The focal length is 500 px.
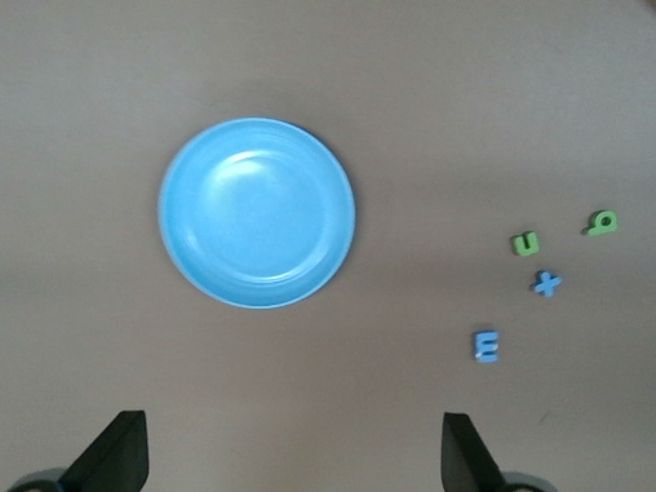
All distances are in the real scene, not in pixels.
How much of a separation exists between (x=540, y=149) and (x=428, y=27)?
175mm

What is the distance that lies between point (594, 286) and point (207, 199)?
1.469 ft

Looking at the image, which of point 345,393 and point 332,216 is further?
point 345,393

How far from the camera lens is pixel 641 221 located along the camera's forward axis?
1.835ft

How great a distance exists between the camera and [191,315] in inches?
22.27

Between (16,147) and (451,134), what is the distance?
0.458 meters

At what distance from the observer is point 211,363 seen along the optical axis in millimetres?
579

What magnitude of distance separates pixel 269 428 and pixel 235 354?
0.337 ft

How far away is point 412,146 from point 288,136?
132mm

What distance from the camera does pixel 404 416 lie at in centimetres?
60.0

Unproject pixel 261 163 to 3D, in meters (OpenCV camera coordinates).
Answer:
(-0.070, -0.087, 0.528)

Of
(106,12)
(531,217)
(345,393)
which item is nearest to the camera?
(106,12)

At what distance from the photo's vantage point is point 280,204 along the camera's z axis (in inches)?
21.15

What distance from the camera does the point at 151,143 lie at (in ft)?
1.722

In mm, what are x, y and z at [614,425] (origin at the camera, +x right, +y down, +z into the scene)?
(353, 222, 612)

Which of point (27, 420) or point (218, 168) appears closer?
point (218, 168)

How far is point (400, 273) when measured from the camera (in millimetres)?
562

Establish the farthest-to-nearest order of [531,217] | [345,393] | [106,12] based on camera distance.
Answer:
[345,393], [531,217], [106,12]

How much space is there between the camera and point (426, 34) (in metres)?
0.511

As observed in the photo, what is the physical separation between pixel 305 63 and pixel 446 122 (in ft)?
0.520

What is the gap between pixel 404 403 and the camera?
1.957 ft

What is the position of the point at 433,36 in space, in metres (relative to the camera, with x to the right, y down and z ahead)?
(0.107, -0.213, 0.511)

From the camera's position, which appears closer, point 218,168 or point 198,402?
point 218,168
